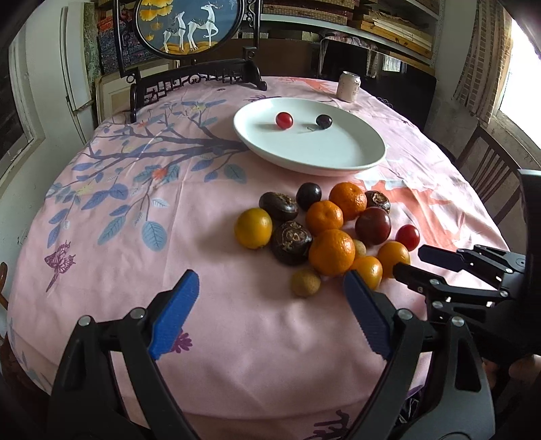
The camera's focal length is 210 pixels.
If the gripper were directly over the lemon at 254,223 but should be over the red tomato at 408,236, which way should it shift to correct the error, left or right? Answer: right
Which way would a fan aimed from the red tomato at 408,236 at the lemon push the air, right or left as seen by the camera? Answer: left
